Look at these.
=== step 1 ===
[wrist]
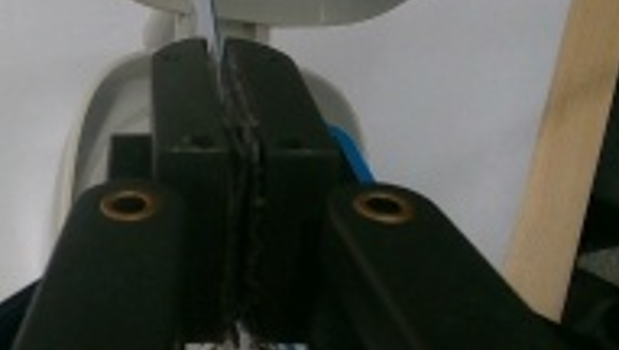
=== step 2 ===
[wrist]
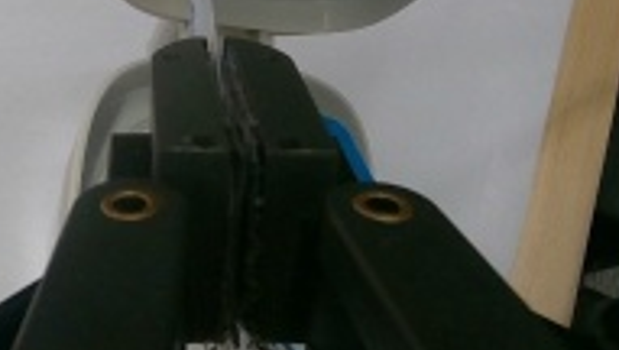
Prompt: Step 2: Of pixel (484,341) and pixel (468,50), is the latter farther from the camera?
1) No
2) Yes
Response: 2

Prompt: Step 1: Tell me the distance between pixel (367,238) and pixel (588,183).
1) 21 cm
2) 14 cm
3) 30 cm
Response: 3

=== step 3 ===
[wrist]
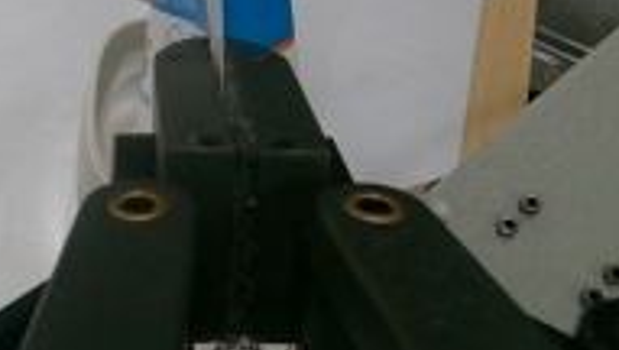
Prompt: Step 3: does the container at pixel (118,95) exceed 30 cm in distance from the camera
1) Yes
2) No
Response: 2

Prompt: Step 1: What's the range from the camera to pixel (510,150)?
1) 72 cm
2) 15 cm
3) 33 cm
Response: 3

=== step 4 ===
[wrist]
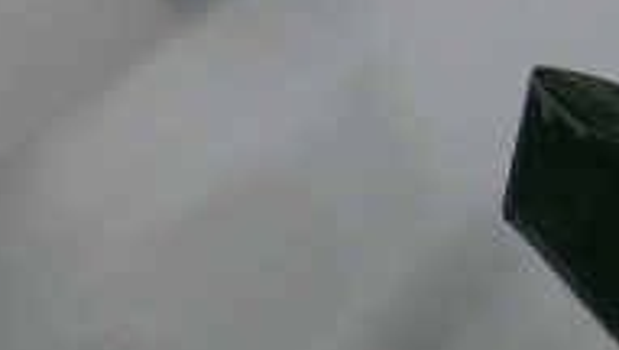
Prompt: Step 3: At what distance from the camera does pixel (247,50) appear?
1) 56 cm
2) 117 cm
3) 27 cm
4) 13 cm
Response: 4

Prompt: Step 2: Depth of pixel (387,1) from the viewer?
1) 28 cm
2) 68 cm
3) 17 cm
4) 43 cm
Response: 3

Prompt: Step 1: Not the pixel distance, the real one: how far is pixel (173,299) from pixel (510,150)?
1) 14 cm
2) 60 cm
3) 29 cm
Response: 3

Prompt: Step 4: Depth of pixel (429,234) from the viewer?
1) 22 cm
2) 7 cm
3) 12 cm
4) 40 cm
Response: 3

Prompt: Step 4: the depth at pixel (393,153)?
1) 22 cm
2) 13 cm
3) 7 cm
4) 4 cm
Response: 2

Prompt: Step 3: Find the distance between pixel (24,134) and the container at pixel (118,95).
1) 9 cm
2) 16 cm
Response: 1

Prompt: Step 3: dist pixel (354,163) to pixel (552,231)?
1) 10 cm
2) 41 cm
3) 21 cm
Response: 3

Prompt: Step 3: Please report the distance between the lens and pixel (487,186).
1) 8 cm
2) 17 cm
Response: 2

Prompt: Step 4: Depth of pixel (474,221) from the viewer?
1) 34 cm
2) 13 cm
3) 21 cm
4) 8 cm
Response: 2

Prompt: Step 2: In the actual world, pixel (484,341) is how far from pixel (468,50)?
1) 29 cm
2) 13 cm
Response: 1

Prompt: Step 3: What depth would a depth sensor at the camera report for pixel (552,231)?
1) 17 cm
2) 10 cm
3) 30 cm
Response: 1

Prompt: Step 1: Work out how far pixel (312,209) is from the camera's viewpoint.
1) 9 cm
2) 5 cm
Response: 1

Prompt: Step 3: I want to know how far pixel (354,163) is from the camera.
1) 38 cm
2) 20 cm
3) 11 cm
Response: 1

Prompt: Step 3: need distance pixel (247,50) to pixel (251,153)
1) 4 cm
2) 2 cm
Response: 1

